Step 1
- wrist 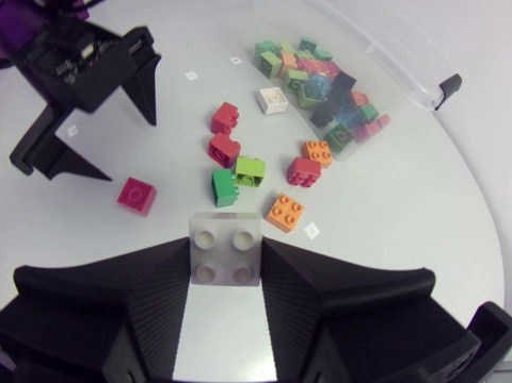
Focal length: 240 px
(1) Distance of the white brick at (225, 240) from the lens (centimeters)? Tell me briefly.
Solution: I'd estimate 9.7cm.
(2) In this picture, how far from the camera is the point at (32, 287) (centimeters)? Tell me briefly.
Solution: Approximately 3.3cm.
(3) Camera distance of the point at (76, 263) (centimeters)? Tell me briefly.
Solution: It's 20.8cm away.
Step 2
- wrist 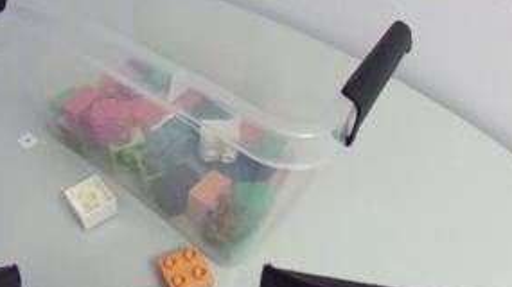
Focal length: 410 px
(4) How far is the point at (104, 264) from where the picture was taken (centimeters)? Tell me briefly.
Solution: 28.7cm from the camera.
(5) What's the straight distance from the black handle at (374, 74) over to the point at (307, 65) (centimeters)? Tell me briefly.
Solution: Roughly 14.6cm.
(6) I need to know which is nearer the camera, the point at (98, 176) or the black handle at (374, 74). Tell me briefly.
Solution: Pretty sure it's the black handle at (374, 74).
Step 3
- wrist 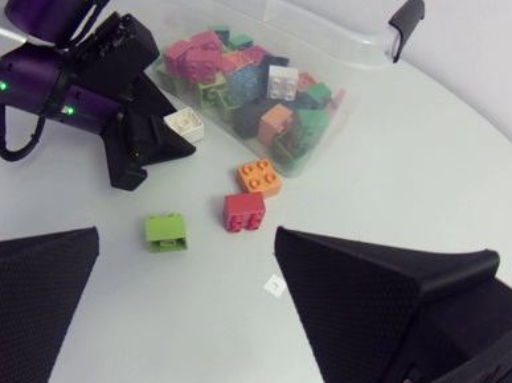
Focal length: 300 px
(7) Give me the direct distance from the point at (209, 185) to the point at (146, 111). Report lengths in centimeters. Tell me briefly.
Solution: That's roughly 9.8cm.
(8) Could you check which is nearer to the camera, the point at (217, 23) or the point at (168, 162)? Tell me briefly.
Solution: The point at (217, 23).
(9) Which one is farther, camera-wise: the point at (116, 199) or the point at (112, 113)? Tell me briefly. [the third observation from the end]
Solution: It's the point at (112, 113).
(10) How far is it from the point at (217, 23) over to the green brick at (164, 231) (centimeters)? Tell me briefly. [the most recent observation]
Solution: Best guess: 16.6cm.
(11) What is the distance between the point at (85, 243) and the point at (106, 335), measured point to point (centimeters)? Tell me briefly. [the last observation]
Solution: My estimate is 16.9cm.
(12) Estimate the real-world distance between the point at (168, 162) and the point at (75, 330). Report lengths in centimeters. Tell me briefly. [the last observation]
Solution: Somewhere around 18.5cm.
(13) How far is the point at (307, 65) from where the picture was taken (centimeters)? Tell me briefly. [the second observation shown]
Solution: That's 34.0cm.
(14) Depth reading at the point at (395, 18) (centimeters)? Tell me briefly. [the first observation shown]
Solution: It's about 24.7cm away.
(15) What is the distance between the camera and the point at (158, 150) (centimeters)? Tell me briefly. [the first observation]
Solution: The point at (158, 150) sits about 27.7cm away.
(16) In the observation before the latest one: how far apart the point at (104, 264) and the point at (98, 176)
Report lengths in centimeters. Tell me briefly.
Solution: It's about 7.3cm.
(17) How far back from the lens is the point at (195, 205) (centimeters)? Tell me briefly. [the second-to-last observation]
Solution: That's 26.7cm.
